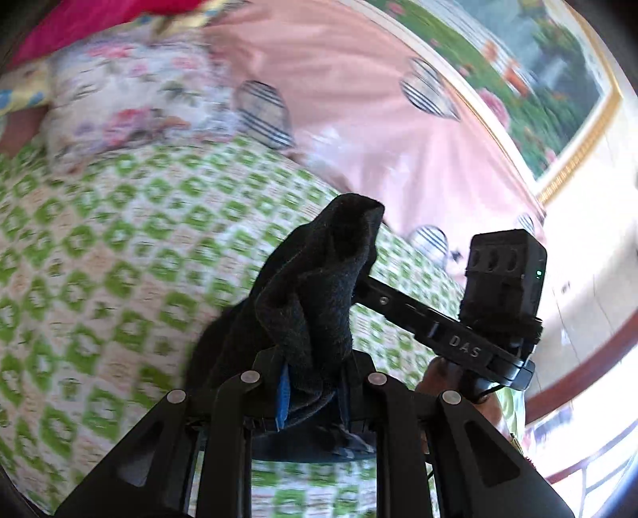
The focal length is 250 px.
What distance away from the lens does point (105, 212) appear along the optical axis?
223 millimetres

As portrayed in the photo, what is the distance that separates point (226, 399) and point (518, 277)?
6.94 inches

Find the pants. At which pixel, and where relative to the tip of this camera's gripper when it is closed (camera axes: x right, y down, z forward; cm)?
[315, 295], offset (0.1, -2.5, -3.9)

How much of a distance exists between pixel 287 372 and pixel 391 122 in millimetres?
518

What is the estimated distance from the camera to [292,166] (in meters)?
0.492

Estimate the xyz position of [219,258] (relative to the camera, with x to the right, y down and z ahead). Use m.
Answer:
(-0.124, -0.013, 0.306)

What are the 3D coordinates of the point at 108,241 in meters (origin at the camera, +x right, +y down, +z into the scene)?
(-0.242, -0.032, 0.215)

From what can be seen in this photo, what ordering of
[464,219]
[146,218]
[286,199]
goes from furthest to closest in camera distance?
1. [464,219]
2. [286,199]
3. [146,218]

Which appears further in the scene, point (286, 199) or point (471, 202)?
point (471, 202)

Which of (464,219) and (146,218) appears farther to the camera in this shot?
(464,219)

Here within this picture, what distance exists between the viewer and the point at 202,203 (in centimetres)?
33.3

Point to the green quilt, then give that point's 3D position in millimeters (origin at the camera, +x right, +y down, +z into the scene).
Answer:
(120, 255), at (-223, -15, 219)

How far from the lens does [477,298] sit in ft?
0.525

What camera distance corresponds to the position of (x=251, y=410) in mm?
68

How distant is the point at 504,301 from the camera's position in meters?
0.131

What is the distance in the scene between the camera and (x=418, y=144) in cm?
46.2

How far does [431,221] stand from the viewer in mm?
593

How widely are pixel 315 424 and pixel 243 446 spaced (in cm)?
20.1

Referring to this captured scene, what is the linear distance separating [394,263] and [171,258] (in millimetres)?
457
